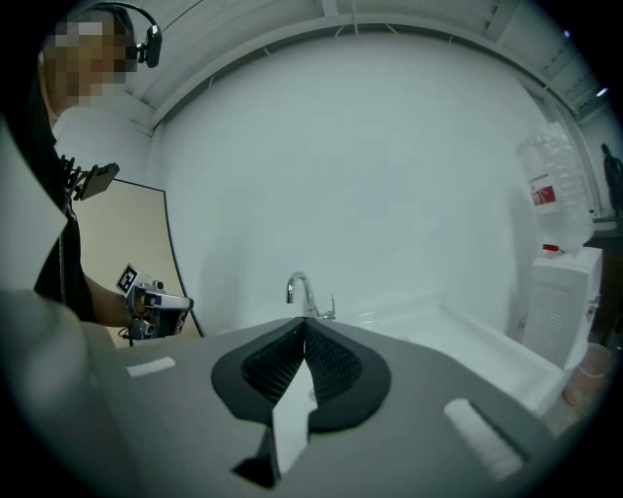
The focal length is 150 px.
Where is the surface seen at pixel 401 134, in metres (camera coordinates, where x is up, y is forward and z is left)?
(0.498, 0.489, -0.418)

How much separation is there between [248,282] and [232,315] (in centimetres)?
22.9

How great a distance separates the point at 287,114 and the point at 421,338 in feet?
3.964

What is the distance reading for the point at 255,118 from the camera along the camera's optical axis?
65.9cm

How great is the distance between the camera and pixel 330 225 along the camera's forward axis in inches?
22.32

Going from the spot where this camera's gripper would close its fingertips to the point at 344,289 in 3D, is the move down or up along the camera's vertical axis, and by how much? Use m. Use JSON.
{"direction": "down", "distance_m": 0.113}

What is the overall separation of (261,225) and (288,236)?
0.143 metres

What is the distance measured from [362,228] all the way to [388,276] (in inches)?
8.40

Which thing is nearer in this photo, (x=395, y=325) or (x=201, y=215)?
(x=395, y=325)

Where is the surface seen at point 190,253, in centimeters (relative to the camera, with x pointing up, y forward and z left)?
(-3.9, 75.8, 71.2)

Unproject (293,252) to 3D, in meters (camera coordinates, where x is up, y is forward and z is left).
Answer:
(-0.023, 0.602, 0.056)

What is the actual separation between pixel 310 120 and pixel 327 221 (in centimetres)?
52.3

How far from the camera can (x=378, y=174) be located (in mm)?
521

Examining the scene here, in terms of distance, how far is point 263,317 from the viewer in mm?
636

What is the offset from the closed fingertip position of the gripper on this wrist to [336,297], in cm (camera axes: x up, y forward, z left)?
(-14.7, 45.3, -12.3)

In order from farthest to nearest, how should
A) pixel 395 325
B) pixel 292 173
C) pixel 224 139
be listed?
pixel 224 139
pixel 292 173
pixel 395 325

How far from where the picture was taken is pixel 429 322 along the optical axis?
43.4 cm

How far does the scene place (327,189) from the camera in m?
0.569

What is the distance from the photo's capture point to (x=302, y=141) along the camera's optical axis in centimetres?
59.3

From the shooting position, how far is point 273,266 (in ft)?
2.045

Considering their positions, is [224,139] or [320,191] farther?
[224,139]

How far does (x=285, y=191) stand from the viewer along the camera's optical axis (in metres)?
0.611

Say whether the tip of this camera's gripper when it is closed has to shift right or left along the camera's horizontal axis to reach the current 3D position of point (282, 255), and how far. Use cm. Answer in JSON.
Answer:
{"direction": "left", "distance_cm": 9.6}

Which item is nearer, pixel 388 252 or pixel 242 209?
pixel 388 252

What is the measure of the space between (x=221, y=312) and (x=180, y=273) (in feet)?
1.362

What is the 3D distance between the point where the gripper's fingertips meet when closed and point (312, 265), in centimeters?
47.7

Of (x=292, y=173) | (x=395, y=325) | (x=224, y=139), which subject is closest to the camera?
(x=395, y=325)
